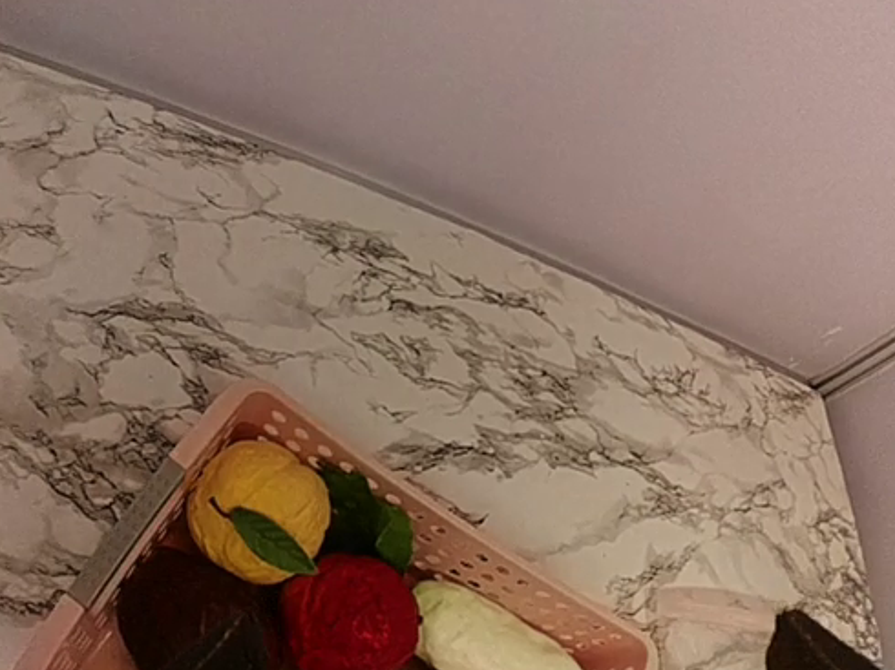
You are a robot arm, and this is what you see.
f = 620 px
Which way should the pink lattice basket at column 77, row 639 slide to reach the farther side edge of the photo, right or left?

right

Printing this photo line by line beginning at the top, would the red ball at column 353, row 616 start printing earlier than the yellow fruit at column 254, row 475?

no

